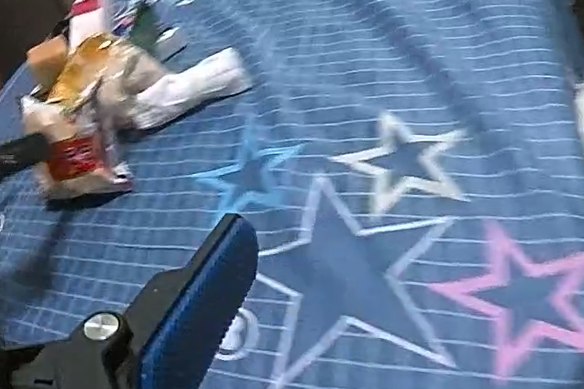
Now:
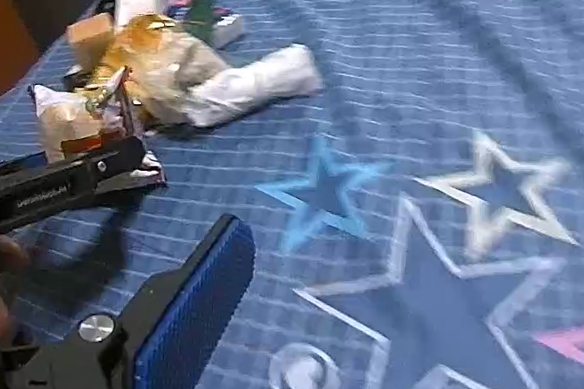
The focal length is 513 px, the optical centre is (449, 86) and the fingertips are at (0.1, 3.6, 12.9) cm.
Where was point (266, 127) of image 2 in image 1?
[202, 124]
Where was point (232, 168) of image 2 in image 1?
[172, 162]
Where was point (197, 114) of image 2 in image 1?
[141, 117]
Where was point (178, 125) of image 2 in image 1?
[126, 129]
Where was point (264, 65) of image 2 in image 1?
[199, 69]
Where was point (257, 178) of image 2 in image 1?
[194, 168]
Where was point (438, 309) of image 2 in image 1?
[344, 267]
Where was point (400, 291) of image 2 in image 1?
[311, 253]
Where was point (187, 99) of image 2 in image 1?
[131, 103]
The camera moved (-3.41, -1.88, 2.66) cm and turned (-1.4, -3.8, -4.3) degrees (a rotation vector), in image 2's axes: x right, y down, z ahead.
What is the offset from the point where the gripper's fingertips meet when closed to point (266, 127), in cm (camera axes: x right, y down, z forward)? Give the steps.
Match in image 1: (202, 124)
Lens distortion: large, but it mostly cancels out here
With the camera's turn undone = (202, 124) rotated by (1.4, 3.8, 4.3) degrees = (241, 94)
Shift in y = 94 - 127 = -33 px
Pixels from centre = 94 - 86 = 8 px
Depth = (focal length × move down - pixels from centre × move ahead) / shift = (513 × (-1.88) - 8 × 2.66) / (-33) = (-964.44 - 21.28) / (-33) = -985.72 / (-33) = 29.9 cm
Right of the camera ≈ -11.2 cm
Down from the camera ≈ 2.5 cm
Offset = (right, down, depth) - fingertips = (-11.2, 2.5, 29.9) - (0.1, 3.6, 12.9) = (-11.3, -1.1, 17.0) cm
Between the fingers? no
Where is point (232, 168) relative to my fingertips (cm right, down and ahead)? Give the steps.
Match in image 1: (172, 162)
Lens distortion: large, but it mostly cancels out here
With the camera's turn undone = (172, 162) rotated by (1.4, 3.8, 4.3) degrees = (211, 128)
Shift in y = 128 - 168 = -40 px
Pixels from centre = 128 - 86 = 42 px
Depth = (focal length × move down - pixels from centre × move ahead) / shift = (513 × (-1.88) - 42 × 2.66) / (-40) = (-964.44 - 111.72) / (-40) = -1076.16 / (-40) = 26.9 cm
Right of the camera ≈ -12.4 cm
Down from the camera ≈ 4.6 cm
Offset = (right, down, depth) - fingertips = (-12.4, 4.6, 26.9) - (0.1, 3.6, 12.9) = (-12.5, 1.0, 14.0) cm
Between the fingers? no
